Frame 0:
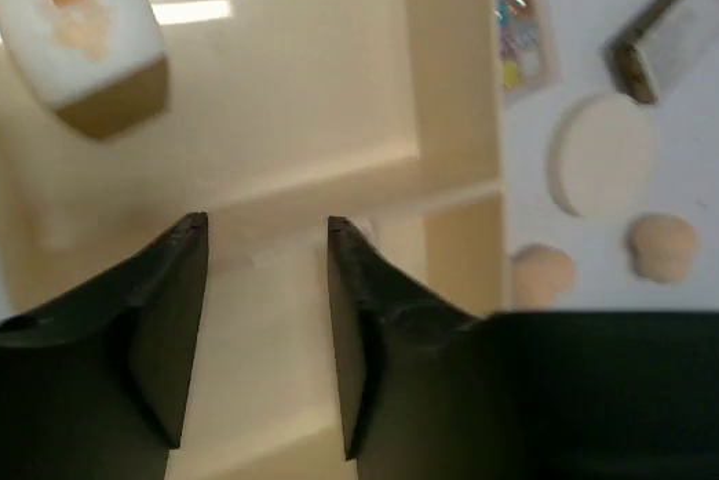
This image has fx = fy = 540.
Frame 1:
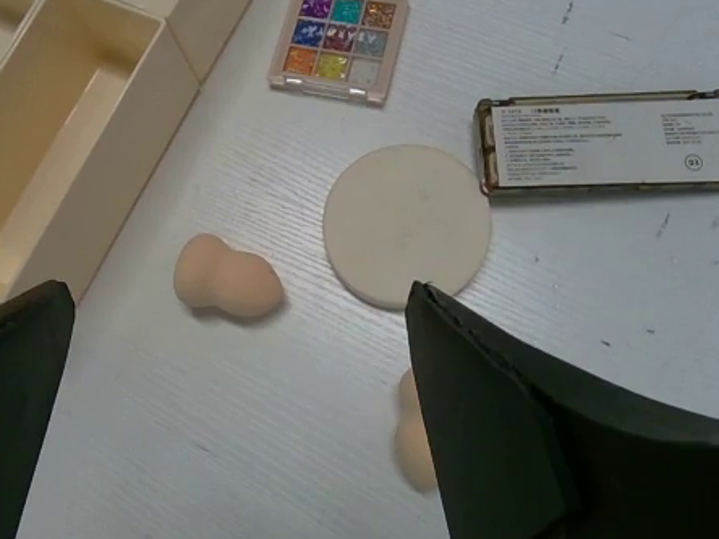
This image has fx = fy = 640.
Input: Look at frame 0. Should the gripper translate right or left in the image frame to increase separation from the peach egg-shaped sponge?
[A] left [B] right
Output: A
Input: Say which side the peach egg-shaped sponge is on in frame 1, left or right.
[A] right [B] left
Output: B
